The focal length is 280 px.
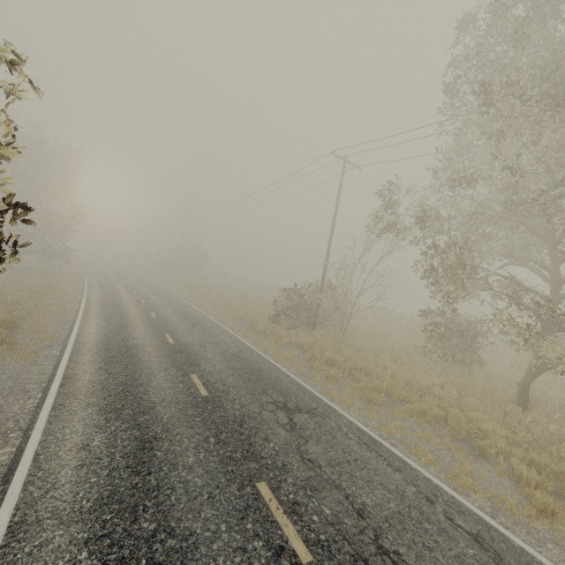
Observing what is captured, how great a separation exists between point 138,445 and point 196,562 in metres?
2.76

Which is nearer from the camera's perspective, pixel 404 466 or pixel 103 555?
pixel 103 555

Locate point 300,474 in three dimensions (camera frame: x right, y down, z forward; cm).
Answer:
(35, 373, 549)

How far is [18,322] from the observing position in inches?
478

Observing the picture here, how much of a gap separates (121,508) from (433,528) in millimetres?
5040

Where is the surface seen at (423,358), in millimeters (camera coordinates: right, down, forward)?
(7765, 4211, 15578)

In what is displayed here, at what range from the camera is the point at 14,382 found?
26.1 ft

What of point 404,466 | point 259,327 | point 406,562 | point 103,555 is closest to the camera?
point 103,555

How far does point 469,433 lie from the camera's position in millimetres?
8016

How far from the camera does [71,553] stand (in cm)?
364

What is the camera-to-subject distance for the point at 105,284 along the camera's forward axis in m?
27.4

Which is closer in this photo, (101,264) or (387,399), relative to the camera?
(387,399)

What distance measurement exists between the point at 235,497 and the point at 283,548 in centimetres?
112

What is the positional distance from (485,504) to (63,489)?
7836 mm

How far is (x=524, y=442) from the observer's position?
27.5 feet

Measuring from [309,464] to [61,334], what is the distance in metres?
12.2

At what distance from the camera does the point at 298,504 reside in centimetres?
478

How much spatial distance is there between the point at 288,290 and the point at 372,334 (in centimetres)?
650

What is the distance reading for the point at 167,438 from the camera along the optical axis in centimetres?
604

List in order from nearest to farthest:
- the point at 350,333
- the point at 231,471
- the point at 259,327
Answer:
the point at 231,471 < the point at 259,327 < the point at 350,333

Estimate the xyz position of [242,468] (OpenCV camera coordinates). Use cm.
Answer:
(-77, 357, 543)
